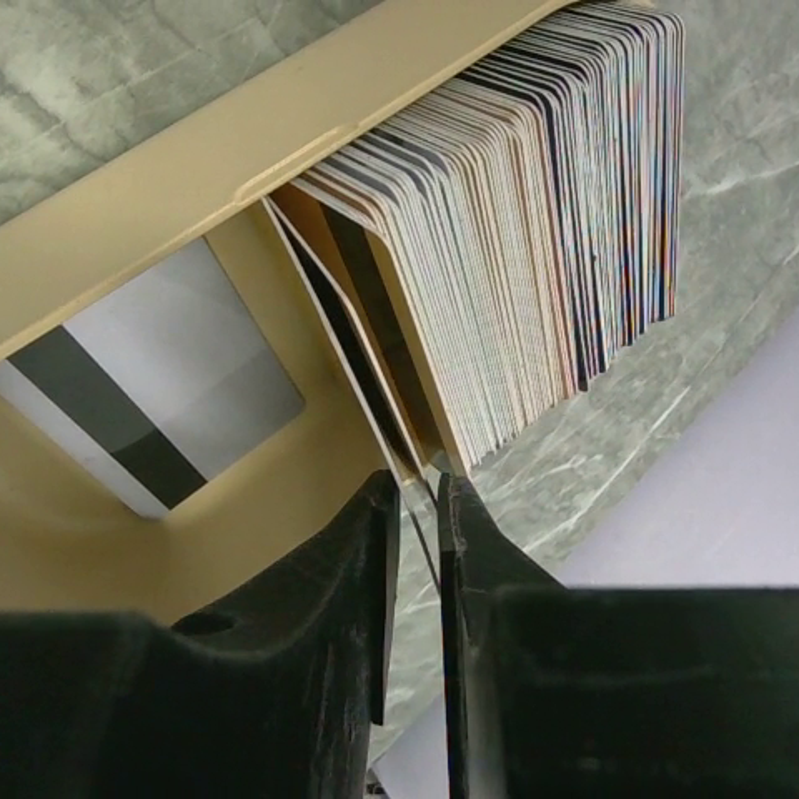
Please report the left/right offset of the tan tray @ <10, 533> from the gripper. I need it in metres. 0.089 metres left.
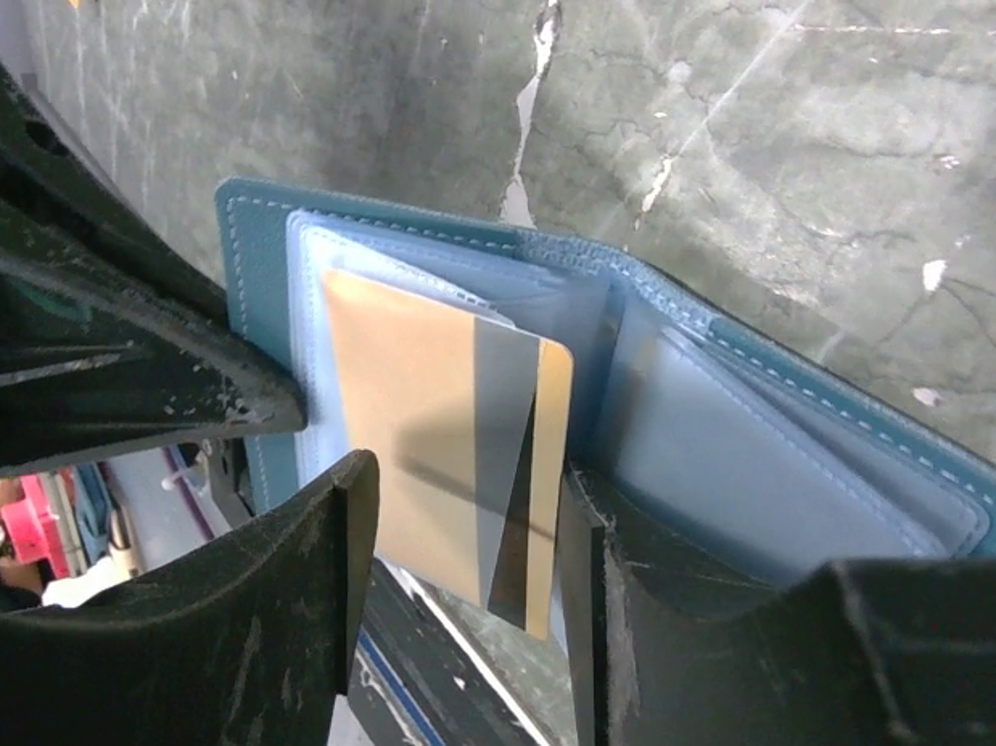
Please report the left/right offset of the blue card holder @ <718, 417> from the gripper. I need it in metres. 0.043 metres right.
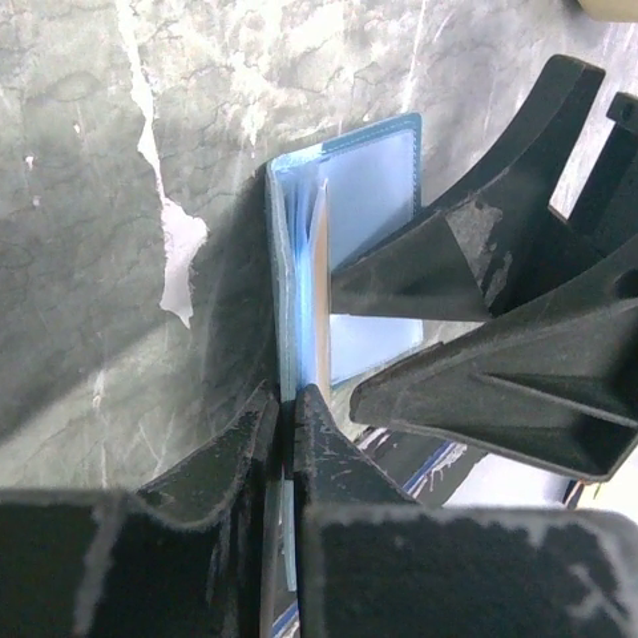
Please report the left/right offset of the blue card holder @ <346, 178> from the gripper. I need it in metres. 0.016 metres right.
